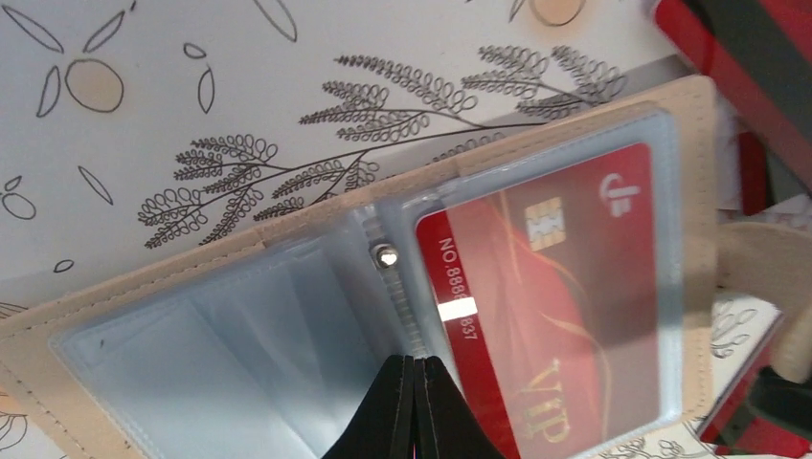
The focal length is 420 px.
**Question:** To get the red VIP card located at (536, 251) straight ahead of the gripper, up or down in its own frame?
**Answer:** up

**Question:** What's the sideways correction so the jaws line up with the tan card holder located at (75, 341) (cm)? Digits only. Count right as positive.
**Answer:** -7.0

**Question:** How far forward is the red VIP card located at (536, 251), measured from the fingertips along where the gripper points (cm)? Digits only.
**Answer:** 0.9

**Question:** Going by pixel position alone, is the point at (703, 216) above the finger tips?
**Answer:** yes

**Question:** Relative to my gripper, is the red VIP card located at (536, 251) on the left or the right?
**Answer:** right

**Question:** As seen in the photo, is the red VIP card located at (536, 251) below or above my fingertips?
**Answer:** above

